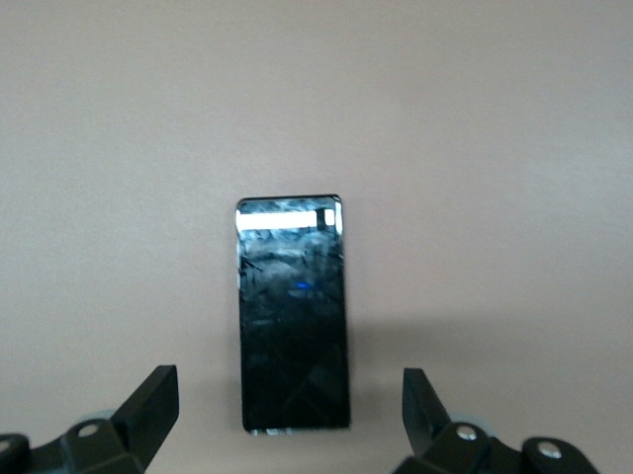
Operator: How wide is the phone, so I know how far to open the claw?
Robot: 6.8 centimeters
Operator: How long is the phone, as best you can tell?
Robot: 15.2 centimeters
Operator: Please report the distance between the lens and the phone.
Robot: 24.9 centimeters
